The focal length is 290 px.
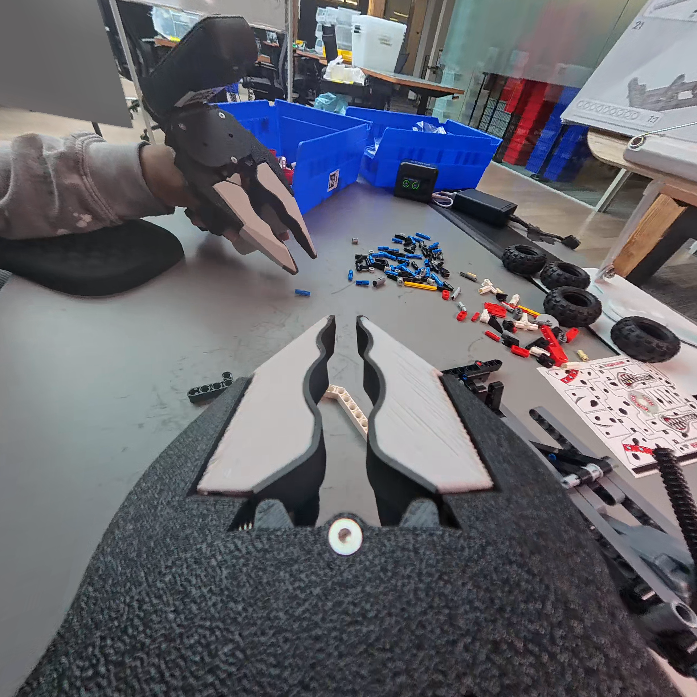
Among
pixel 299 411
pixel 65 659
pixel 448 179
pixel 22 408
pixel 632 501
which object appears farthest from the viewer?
pixel 448 179

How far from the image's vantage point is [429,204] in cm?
57.9

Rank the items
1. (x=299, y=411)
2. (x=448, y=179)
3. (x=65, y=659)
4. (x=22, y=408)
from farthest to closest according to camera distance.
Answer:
(x=448, y=179) → (x=22, y=408) → (x=299, y=411) → (x=65, y=659)

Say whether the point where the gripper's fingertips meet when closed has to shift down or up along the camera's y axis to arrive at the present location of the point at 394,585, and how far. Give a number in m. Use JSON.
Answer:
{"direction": "down", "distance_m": 0.051}

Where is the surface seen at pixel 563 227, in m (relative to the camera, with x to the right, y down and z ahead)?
(1.993, -1.127, 2.715)

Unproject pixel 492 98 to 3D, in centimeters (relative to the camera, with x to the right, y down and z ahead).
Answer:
(214.7, -373.2, 437.3)

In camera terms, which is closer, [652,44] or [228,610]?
[228,610]

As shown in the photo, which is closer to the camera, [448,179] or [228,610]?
[228,610]

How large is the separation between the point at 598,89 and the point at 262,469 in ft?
1.683

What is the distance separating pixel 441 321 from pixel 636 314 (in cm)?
26.3

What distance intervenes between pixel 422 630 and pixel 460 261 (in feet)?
1.459

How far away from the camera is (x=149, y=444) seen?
185mm

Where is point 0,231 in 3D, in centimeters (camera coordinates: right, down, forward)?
(-32.9, -11.0, 27.6)

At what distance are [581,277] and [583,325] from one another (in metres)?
0.080

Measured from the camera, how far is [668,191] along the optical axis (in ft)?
3.930

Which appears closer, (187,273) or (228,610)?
(228,610)

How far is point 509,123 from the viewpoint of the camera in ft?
13.943

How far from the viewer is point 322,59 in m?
3.906

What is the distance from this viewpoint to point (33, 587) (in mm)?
133

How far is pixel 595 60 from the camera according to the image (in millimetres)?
3145

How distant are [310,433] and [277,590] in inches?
1.34

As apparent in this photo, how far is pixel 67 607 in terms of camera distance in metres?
0.131

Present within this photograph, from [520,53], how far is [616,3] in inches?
41.88

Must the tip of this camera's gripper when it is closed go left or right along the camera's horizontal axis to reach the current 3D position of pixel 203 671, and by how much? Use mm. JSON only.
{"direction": "left", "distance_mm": 19}

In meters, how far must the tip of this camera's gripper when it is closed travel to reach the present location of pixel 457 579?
0.119

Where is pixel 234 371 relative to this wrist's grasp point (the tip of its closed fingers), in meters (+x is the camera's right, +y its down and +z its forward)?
(-0.091, 0.033, 0.082)

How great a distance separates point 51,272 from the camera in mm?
266
